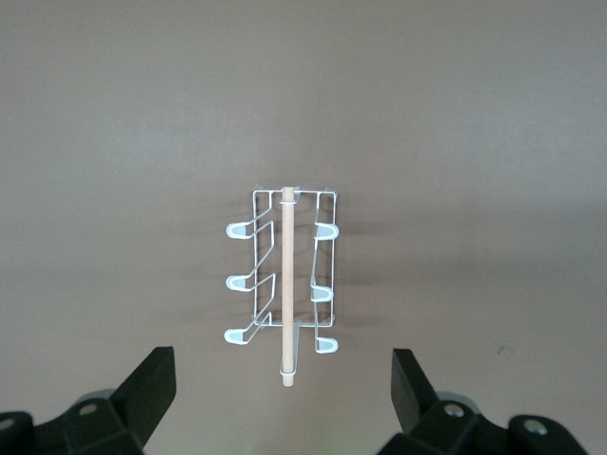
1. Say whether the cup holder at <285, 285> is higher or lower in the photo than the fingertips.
Higher.
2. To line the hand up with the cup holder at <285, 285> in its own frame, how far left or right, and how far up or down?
0.6 in to the left; 1.1 in down.
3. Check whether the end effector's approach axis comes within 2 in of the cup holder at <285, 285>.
Yes.
